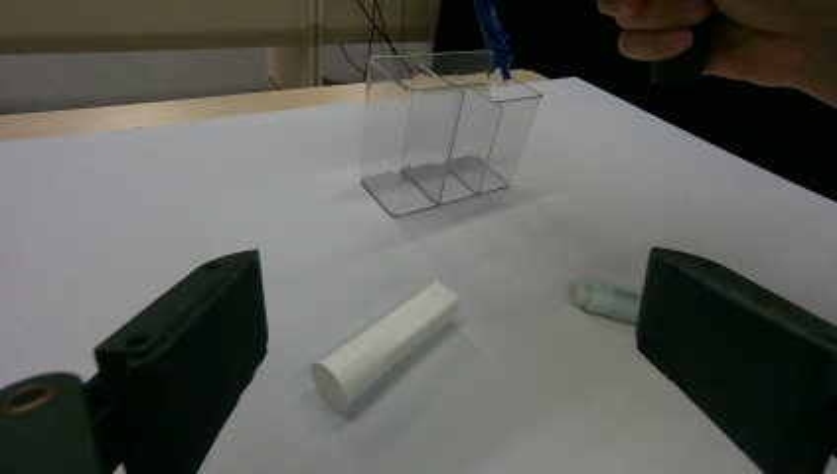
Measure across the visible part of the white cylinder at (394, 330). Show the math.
True size: about 8.9 cm
Endpoints: (322, 397), (443, 287)
Apparent size = sqrt((443 - 322)^2 + (397 - 287)^2) = 164 px
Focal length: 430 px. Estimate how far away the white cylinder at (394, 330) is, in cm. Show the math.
Distance from the camera = focal length * true size / apparent size = 430 * 8.9 / 164 = 23.3 cm
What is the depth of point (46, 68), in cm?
187.4
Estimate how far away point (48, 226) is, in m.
0.268
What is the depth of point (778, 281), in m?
0.341
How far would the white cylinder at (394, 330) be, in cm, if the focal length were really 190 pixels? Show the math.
Distance from the camera = focal length * true size / apparent size = 190 * 8.9 / 164 = 10.3 cm
